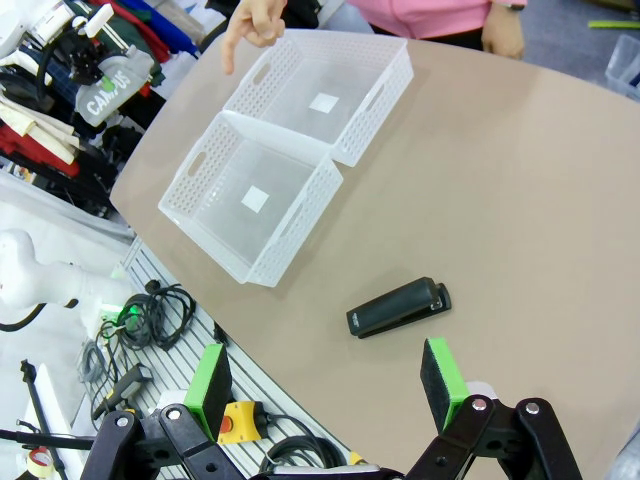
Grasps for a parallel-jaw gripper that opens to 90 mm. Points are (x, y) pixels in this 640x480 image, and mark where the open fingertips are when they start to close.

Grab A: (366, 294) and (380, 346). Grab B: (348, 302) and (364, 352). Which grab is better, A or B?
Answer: A

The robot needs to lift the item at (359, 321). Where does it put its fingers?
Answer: [[392, 286], [407, 332]]

